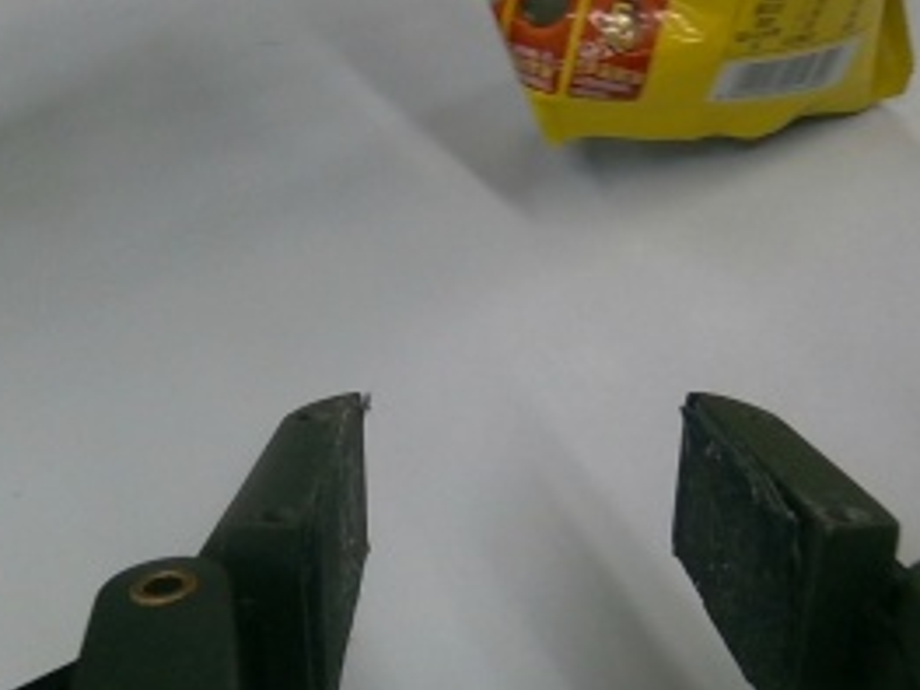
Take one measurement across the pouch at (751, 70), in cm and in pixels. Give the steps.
Real size ~ 9.8 cm
Endpoints: (515, 70), (911, 70)
Apparent size = 911 - 515 = 396 px
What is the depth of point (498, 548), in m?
0.148
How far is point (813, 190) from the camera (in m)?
0.185
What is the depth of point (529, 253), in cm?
19.1
